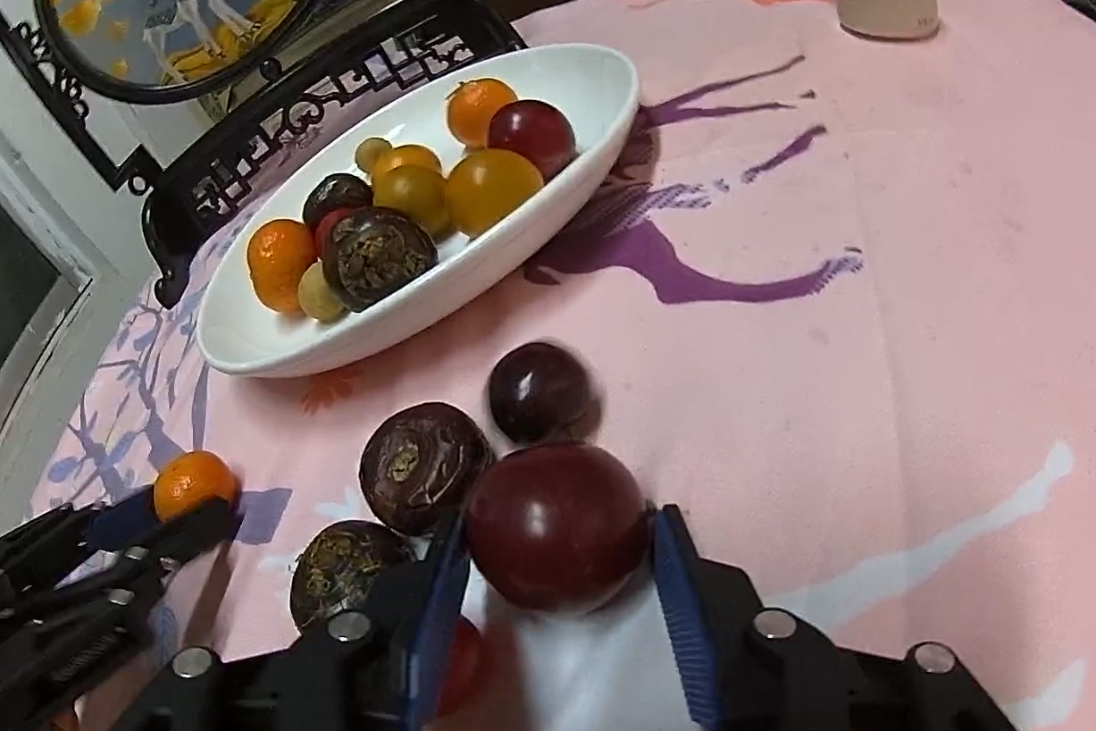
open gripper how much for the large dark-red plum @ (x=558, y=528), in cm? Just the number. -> 3.9
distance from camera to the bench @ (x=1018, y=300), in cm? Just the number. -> 11.6
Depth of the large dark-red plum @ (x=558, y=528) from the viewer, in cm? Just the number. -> 10.5
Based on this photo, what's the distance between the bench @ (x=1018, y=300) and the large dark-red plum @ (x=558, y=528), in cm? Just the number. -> 14.2
